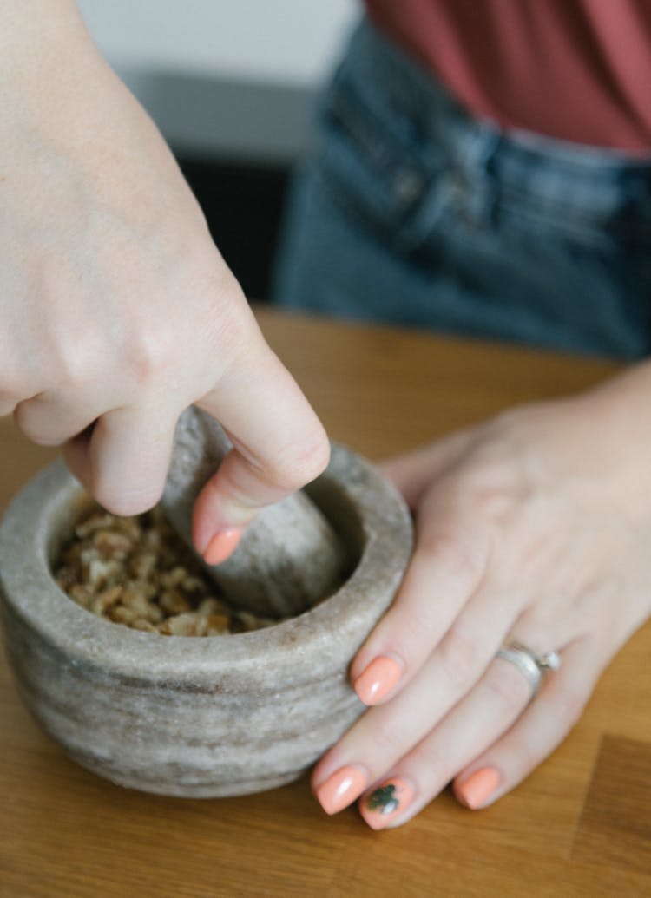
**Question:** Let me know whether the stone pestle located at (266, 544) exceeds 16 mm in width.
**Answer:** Yes

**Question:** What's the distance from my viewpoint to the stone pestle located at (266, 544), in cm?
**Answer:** 52.6

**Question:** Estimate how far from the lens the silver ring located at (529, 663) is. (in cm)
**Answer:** 54.5

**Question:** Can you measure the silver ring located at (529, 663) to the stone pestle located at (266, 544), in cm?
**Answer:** 8.7

